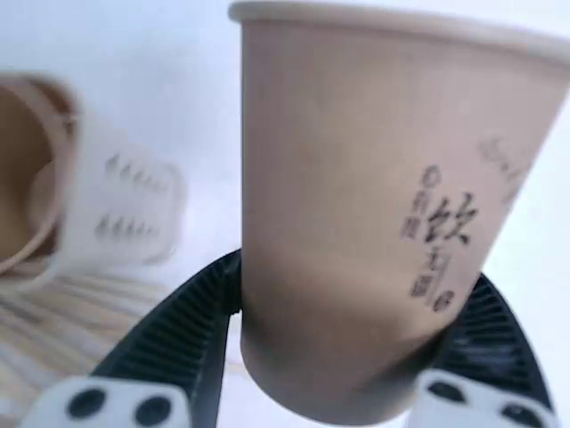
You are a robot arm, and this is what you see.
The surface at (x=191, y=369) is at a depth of 0.085 m.
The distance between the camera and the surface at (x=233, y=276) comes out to 0.119 m.
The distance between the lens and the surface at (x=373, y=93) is 0.067 m.
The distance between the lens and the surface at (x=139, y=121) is 0.303 m.
